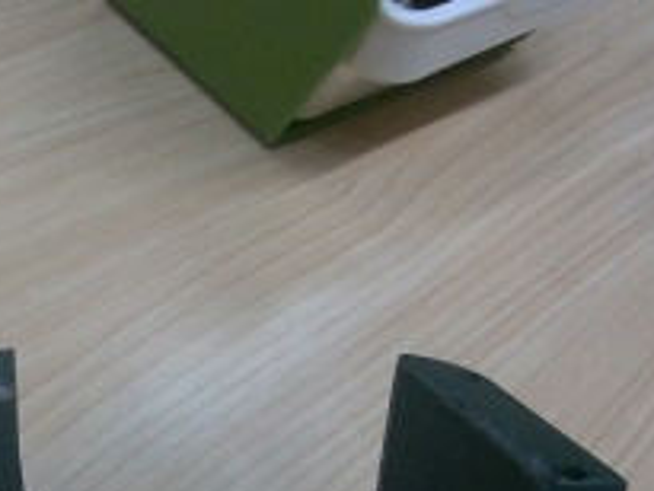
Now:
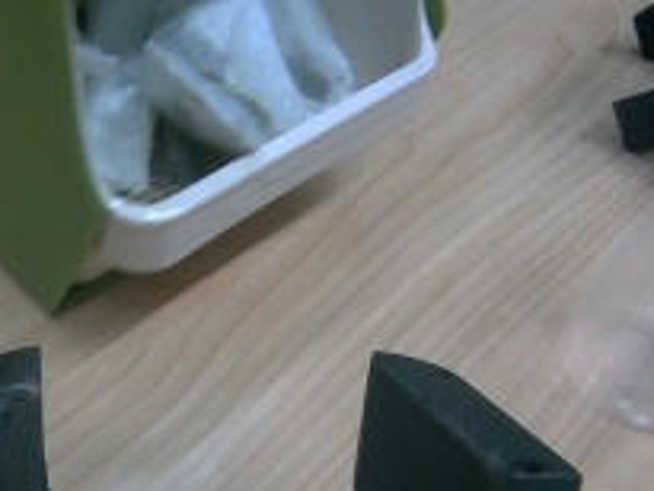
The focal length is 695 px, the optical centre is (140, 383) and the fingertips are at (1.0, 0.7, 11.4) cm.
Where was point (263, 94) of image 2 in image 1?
out of view
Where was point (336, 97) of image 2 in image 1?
out of view
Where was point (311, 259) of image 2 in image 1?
[506, 129]
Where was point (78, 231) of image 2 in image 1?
[336, 37]
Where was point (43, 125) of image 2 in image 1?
out of view
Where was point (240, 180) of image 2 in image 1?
[491, 5]
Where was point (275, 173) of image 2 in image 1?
[520, 9]
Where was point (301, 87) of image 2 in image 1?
out of view
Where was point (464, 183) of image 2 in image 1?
out of view
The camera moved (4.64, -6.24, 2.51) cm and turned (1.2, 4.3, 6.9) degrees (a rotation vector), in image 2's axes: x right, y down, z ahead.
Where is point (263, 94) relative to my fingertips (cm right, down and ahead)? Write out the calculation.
Same point in image 1: out of view, so can't triangulate
Estimated depth ≈ 21.7 cm
Right of the camera = (x − centre x) × depth ÷ focal length = (263 − 140) × 21.7 ÷ 695 = 3.8 cm
Down from the camera = (y − centre y) × depth ÷ focal length = (94 − 383) × 21.7 ÷ 695 = -9.0 cm
From the fingertips = (right, down, depth) − fingertips = (3.8, -9.0, 21.7) − (1.0, 0.7, 11.4) = (2.8, -9.7, 10.3) cm
Would the fingertips close on that exact spot? no
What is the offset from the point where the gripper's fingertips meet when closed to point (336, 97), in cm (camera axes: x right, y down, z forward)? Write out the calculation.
Same point in image 1: out of view, so can't triangulate
Estimated depth ≈ 22.4 cm
Right of the camera = (x − centre x) × depth ÷ focal length = (336 − 140) × 22.4 ÷ 695 = 6.3 cm
Down from the camera = (y − centre y) × depth ÷ focal length = (97 − 383) × 22.4 ÷ 695 = -9.2 cm
From the fingertips = (right, down, depth) − fingertips = (6.3, -9.2, 22.4) − (1.0, 0.7, 11.4) = (5.3, -9.9, 11.0) cm
Would the fingertips close on that exact spot? no
